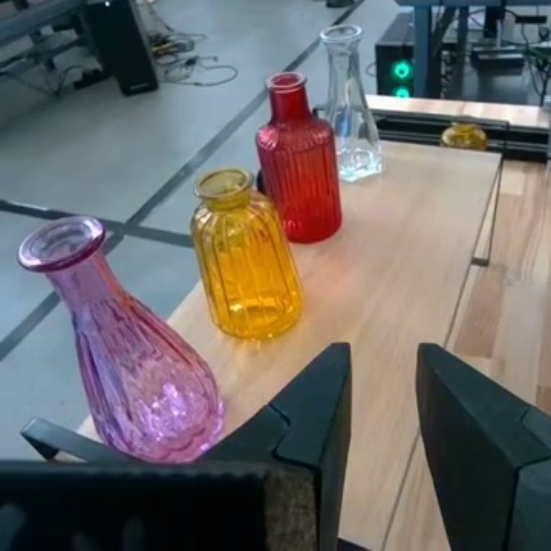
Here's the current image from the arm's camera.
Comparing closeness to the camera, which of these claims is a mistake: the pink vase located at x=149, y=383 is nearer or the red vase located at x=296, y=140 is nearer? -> the red vase is nearer
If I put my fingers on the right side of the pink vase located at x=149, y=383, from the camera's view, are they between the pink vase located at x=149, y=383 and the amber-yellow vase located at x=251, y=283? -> yes
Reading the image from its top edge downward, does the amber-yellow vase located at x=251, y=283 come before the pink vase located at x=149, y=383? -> yes
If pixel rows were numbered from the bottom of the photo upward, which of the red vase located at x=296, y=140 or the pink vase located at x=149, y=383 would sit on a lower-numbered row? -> the pink vase
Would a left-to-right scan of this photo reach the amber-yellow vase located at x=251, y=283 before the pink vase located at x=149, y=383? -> no
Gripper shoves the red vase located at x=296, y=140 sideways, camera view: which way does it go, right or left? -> left
